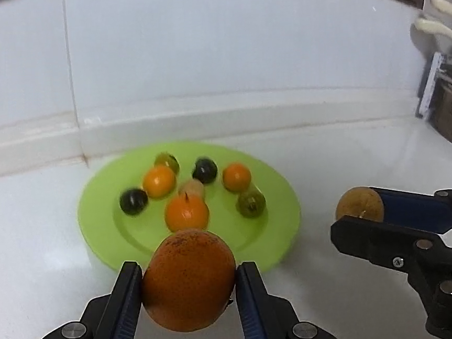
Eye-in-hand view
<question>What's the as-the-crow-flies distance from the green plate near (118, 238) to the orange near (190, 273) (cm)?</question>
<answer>roughly 18.5 cm</answer>
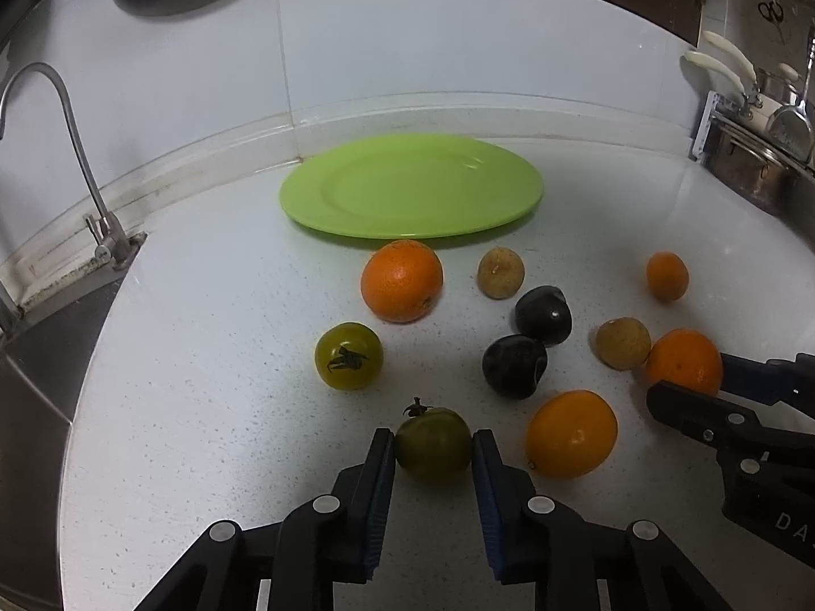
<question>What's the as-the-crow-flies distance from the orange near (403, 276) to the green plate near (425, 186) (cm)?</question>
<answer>roughly 16.1 cm</answer>
